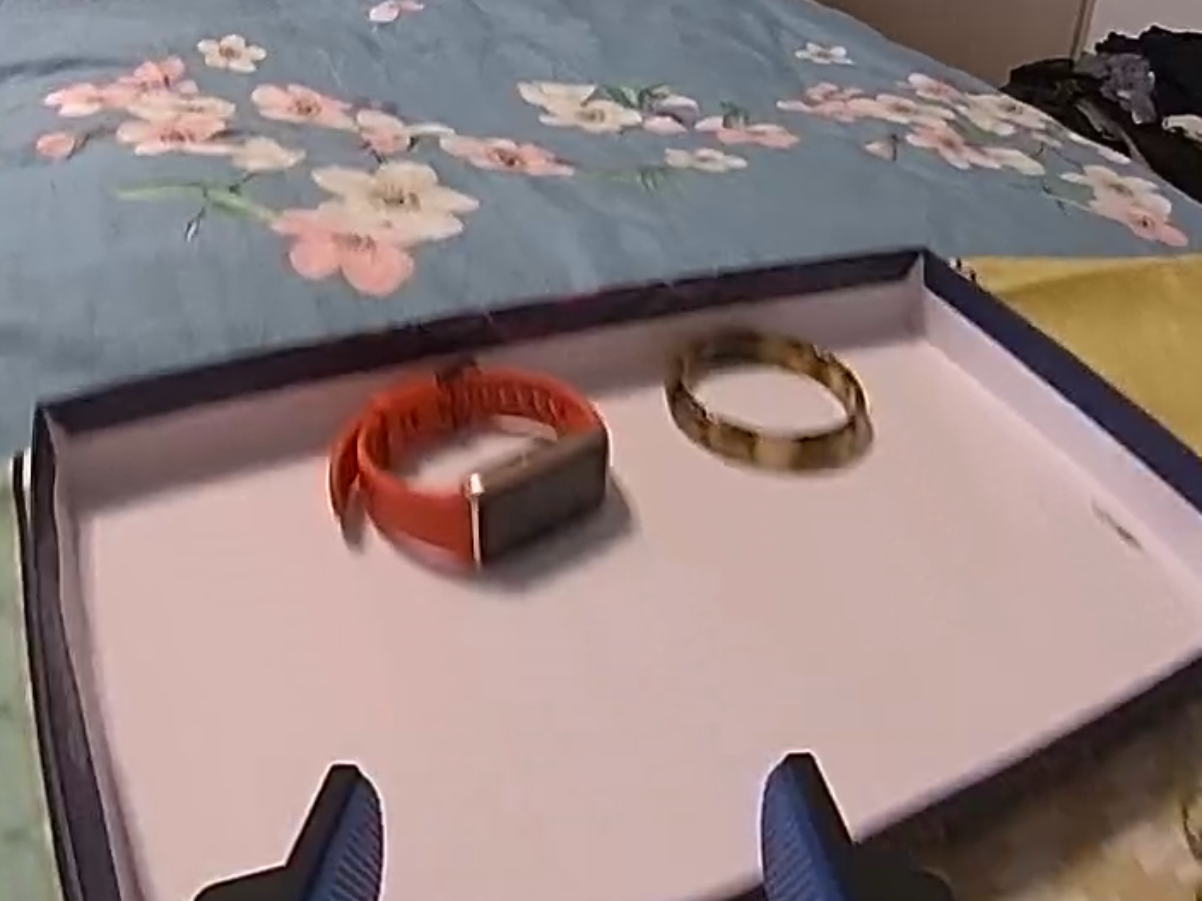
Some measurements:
the orange watch how wide
(in centimeters) Just the number. Answer: 6.8
How far from the camera would you say the blue floral cover is? (in centimeters) Just the number. Answer: 75.4
how far away is the orange watch from the camera in this shot
(in centimeters) Just the number. Answer: 24.8
